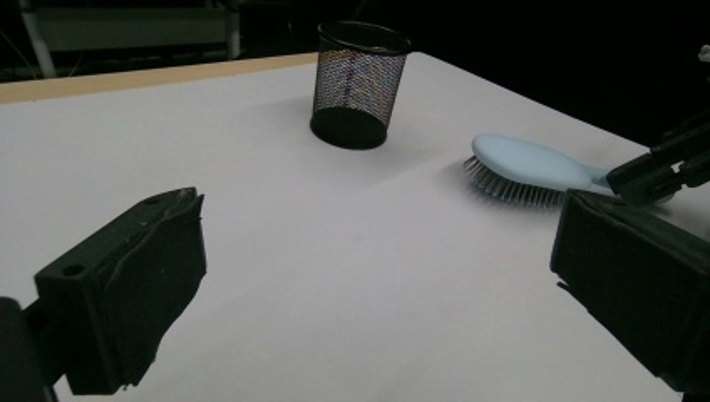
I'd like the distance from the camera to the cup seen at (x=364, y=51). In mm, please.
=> 299 mm
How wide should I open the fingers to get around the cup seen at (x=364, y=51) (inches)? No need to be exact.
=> 3 in
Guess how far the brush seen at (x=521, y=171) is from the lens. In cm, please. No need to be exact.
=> 30 cm
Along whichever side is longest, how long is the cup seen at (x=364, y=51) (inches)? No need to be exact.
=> 5 in
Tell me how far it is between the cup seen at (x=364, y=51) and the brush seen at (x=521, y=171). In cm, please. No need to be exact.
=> 16 cm
